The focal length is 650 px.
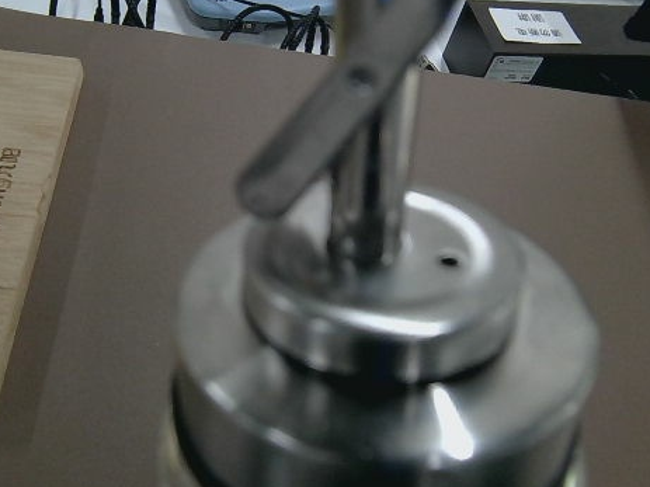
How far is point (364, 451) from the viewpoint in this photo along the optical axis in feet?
0.404

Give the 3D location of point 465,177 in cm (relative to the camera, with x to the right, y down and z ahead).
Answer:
(9.3, -4.4, 44.0)

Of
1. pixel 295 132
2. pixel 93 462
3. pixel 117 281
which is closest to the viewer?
pixel 295 132

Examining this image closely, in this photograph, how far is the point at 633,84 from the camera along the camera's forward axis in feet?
2.156

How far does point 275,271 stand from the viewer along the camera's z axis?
0.452 feet

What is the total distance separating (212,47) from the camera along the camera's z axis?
1.524ft

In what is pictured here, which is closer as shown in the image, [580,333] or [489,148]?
[580,333]

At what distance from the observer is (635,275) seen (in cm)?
42.1

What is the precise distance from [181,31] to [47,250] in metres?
0.342

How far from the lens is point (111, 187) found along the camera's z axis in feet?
1.238

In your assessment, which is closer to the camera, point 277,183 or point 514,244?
point 277,183

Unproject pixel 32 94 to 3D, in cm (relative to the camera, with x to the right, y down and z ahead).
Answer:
(-17.8, -9.1, 38.5)

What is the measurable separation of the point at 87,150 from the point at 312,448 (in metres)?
0.316

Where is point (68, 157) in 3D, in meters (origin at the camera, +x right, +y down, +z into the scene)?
(-0.155, -0.052, 0.383)

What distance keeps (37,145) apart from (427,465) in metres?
0.319

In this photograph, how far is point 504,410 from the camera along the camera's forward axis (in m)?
0.131

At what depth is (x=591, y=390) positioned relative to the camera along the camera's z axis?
0.366m

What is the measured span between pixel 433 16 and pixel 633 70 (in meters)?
0.609

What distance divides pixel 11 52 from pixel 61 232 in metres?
0.135

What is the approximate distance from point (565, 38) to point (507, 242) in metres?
0.540

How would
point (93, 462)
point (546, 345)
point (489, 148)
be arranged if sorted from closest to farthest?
point (546, 345) < point (93, 462) < point (489, 148)

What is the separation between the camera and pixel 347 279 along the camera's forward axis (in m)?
0.136

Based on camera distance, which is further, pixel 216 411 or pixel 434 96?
pixel 434 96
